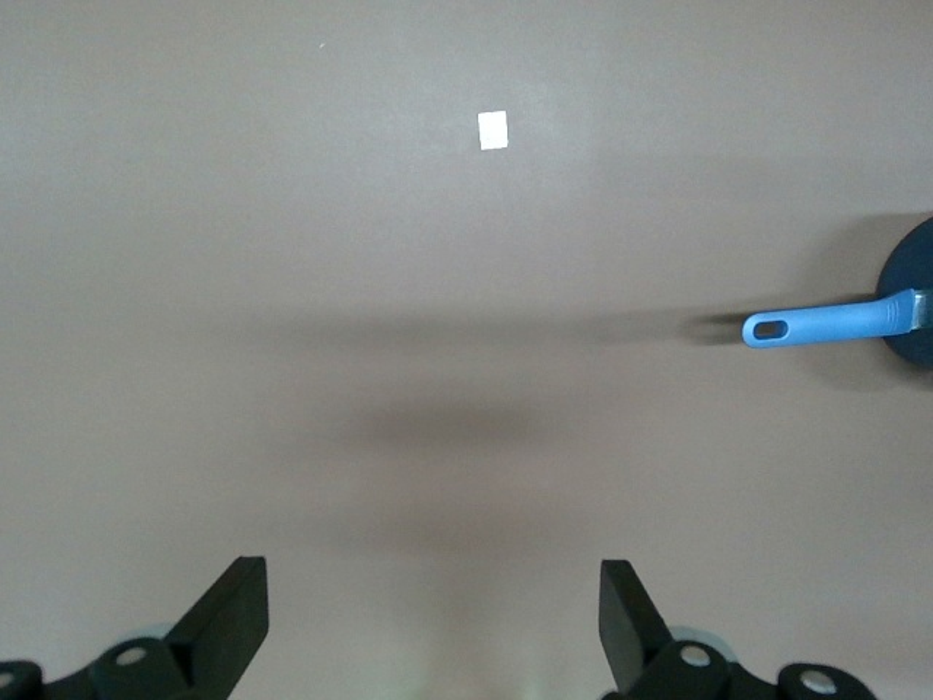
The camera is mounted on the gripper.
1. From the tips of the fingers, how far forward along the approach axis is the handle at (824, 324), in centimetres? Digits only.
29.8
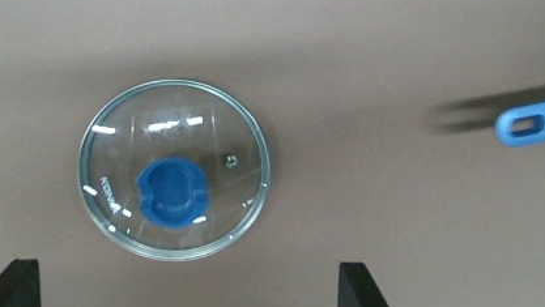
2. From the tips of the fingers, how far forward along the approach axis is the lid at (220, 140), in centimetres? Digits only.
28.4
